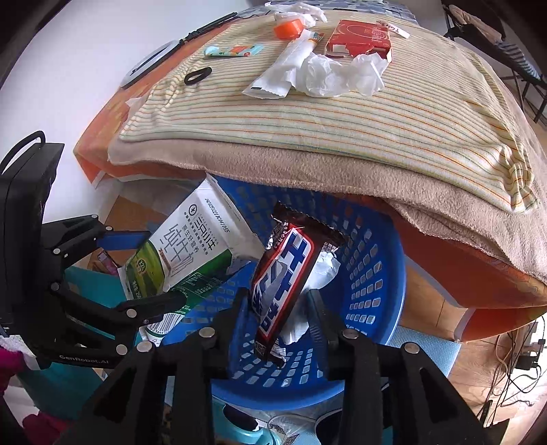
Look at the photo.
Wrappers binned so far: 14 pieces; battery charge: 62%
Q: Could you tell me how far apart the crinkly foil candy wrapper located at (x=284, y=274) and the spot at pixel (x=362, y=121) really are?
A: 12.8 cm
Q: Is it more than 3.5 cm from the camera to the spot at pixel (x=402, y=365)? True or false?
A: true
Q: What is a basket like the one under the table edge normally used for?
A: Holding laundry, rubbish or loose items
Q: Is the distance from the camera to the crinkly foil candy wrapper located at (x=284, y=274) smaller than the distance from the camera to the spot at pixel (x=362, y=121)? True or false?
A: true
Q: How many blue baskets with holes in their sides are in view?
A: There is one blue basket.
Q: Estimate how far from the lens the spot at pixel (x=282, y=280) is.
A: 11.1 cm
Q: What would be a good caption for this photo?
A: A robot gripper drops used wrappers into a basket beside a cluttered table.
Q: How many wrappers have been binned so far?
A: 14 pieces
